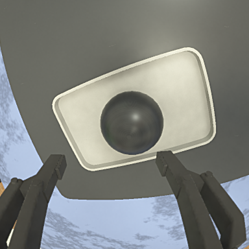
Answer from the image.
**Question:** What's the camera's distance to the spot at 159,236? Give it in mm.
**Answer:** Roughly 304 millimetres.

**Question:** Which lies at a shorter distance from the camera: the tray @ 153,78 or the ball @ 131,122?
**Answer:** The ball.

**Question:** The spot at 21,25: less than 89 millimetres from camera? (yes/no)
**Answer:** No.

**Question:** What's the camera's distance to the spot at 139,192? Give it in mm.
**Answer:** Roughly 243 millimetres.

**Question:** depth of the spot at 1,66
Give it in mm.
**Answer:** Roughly 184 millimetres.

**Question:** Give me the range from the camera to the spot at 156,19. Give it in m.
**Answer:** Roughly 0.143 metres.

